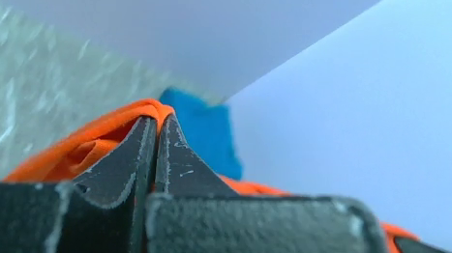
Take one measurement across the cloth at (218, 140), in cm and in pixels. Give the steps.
True span ≈ 25.1 cm
Edge pixels: (186, 92), (241, 175)
Span in the image = √((241 - 186)² + (175 - 92)²) = 100 px
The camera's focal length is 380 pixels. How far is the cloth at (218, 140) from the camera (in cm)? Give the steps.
Distance from the camera = focal length × true span / span in the image = 380 × 25.1 / 100 = 95.4 cm
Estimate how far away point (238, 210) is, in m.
0.033
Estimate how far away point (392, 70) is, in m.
0.859
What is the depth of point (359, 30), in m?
0.946
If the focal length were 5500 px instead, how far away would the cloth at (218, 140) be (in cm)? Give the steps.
Distance from the camera = focal length × true span / span in the image = 5500 × 25.1 / 100 = 1380.5 cm
